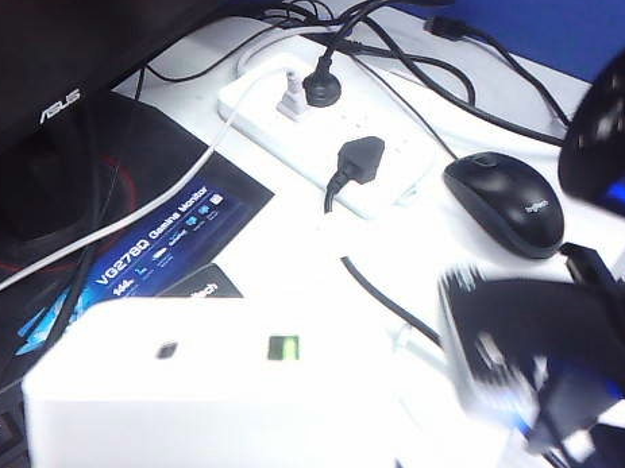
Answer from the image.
- distance from camera to the spot at pixel (x=614, y=294) (centimeters)?
= 26.5
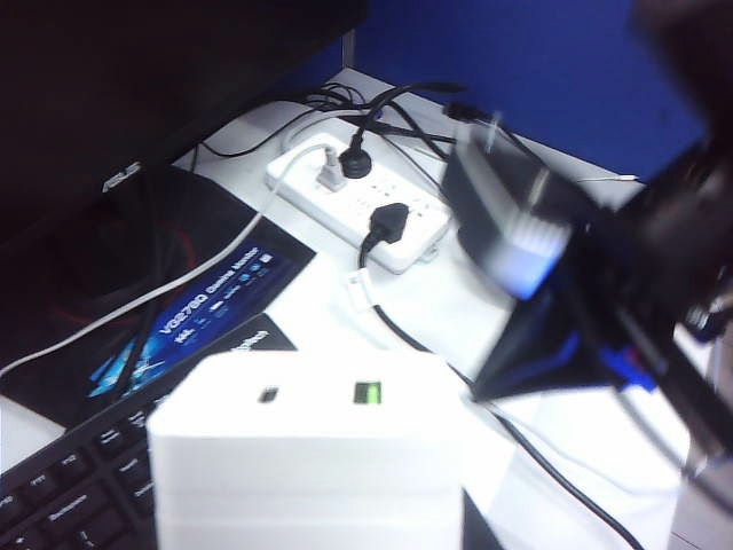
- distance from camera to the spot at pixel (x=192, y=73) (centimeters)?
= 34.7
